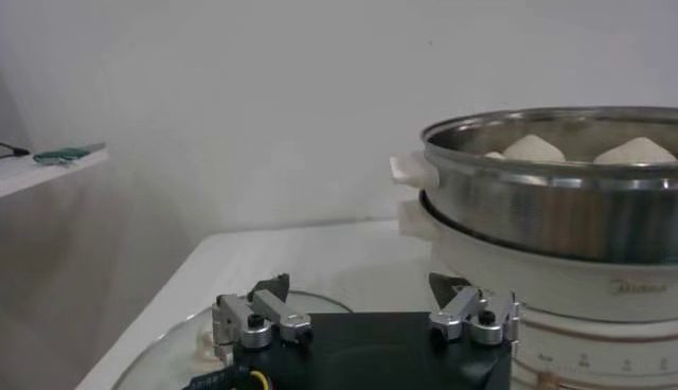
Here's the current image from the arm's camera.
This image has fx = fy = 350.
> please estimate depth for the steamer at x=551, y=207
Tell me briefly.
It's roughly 9.9 in from the lens.
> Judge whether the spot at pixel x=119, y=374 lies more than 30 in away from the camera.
No.
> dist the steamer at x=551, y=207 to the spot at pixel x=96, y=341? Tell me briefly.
Approximately 39.1 in.
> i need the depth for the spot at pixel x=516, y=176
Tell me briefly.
10.2 in from the camera.
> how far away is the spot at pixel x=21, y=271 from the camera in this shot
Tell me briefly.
Around 29.7 in.
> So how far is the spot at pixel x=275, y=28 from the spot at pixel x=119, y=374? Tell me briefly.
I'd say 21.6 in.
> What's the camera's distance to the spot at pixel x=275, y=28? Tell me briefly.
Depth: 23.4 in.
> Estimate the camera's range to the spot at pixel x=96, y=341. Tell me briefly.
32.4 in.
